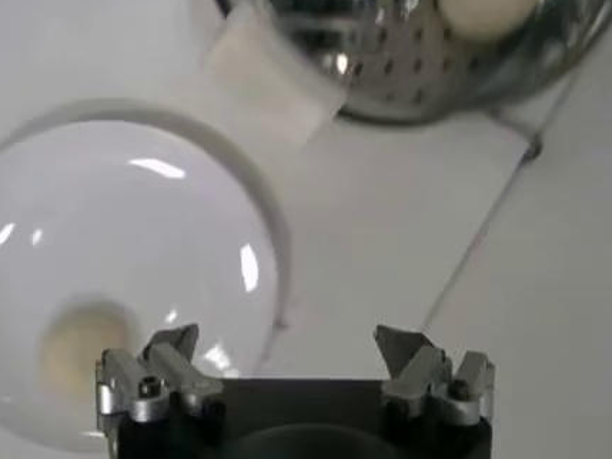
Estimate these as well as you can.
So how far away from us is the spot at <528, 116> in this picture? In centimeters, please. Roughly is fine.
57 centimeters
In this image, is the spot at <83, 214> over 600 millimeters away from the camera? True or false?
false
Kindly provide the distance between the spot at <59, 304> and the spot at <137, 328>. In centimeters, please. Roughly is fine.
8 centimeters
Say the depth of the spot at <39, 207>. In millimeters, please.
411 millimeters
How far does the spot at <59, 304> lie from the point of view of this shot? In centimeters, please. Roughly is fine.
43 centimeters
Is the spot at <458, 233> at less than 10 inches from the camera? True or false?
false
